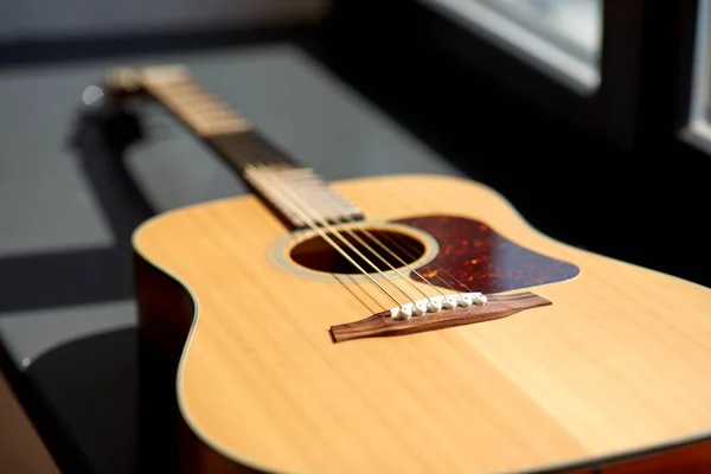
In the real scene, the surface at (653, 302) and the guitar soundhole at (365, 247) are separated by 0.22 metres, point to point.
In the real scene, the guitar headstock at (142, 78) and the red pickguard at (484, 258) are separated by 0.64 metres, point to point.
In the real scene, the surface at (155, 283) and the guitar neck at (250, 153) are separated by 0.24 metres, point to point.
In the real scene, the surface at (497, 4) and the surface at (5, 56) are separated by 0.65 metres, point to point.
